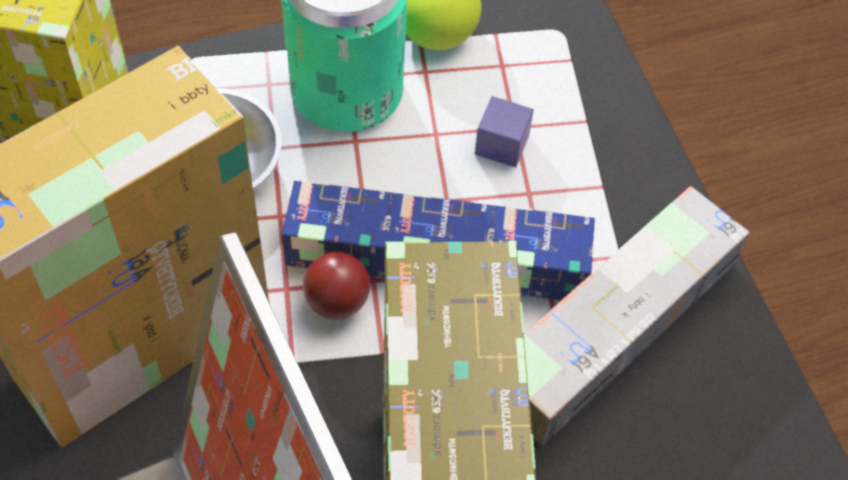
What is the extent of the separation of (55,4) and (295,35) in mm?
164

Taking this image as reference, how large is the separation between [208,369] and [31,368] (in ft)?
0.341

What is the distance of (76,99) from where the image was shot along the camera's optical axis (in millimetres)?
756

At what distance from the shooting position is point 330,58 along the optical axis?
824mm

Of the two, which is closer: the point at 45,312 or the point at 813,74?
the point at 45,312

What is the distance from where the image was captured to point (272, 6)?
6.475 ft

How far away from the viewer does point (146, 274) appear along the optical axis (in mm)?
691

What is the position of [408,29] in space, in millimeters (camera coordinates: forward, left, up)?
(913, 11, 151)

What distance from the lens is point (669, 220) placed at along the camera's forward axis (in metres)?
0.819

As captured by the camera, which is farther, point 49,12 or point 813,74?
point 813,74

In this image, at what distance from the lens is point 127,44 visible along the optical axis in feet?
6.311

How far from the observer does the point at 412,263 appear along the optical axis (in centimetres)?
61.0

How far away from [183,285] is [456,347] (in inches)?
8.15

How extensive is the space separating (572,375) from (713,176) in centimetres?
113.4

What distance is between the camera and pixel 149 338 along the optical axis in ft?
2.433

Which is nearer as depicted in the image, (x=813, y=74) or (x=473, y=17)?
(x=473, y=17)

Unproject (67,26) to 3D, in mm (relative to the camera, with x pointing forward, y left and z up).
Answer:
(712, 200, 120)
